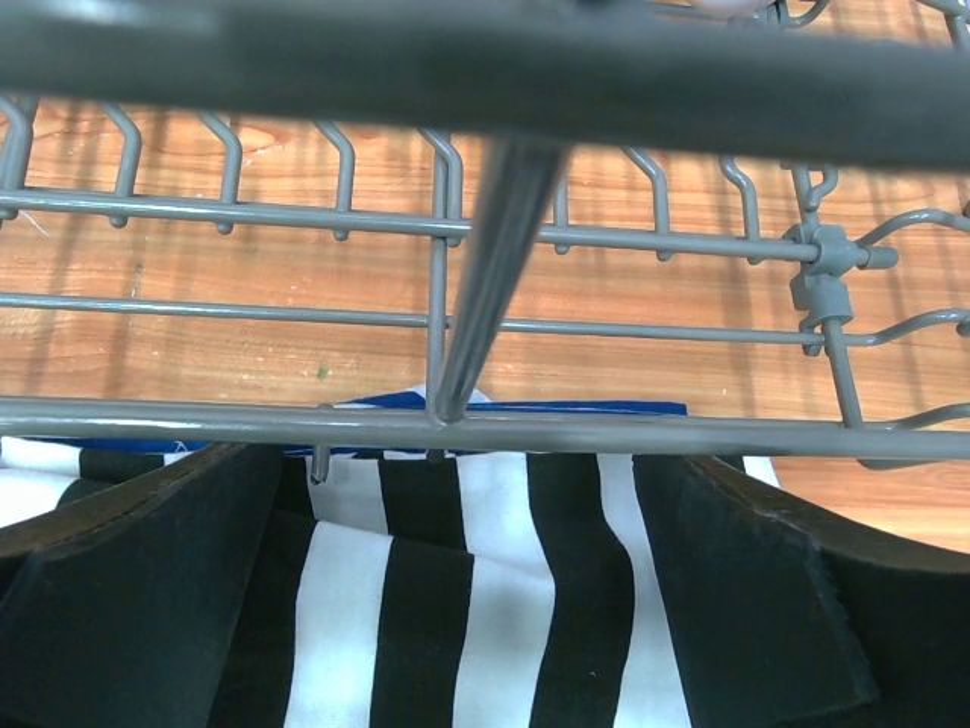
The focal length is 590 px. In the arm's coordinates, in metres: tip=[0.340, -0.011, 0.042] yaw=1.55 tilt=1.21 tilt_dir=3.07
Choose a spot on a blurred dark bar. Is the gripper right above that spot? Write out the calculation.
Blurred dark bar: pixel (485, 62)
Going straight down, the gripper lands at: (455, 437)
Gap right in the picture ≈ -0.009 m (as if seen from straight overhead; perspective puts the point's pixel right of the landing spot)
Gap up in the picture ≈ -0.003 m
Picture right, in the arm's axes = (cos(yaw), sin(yaw)) = (cos(1.55), sin(1.55)) = (0.021, 1.000)
Picture up, in the arm's axes = (-sin(yaw), cos(yaw)) = (-1.000, 0.021)
Move = gap right · picture right + gap up · picture up = -0.009 · (0.021, 1.000) + (-0.003) · (-1.000, 0.021) = (0.003, -0.009) m
Goal = tip + move = (0.340, -0.011) + (0.003, -0.009) = (0.343, -0.020) m
Distance to move = √(0.003² + (-0.009)²) = 0.009 m
Lined up (within 0.02 m)? 0.009 < 0.02, so yes
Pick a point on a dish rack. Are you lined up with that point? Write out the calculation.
Dish rack: pixel (682, 434)
Going straight down, the gripper lands at: (455, 437)
Gap right in the picture ≈ 0.034 m
Gap up in the picture ≈ -0.010 m
Picture right, in the arm's axes = (cos(yaw), sin(yaw)) = (cos(1.55), sin(1.55)) = (0.021, 1.000)
Picture up, in the arm's axes = (-sin(yaw), cos(yaw)) = (-1.000, 0.021)
Move = gap right · picture right + gap up · picture up = 0.034 · (0.021, 1.000) + (-0.010) · (-1.000, 0.021) = (0.011, 0.034) m
Goal = tip + move = (0.340, -0.011) + (0.011, 0.034) = (0.351, 0.023) m
Distance to move = √(0.011² + 0.034²) = 0.036 m
Lined up (within 0.02 m)? 0.036 ≥ 0.02, so no
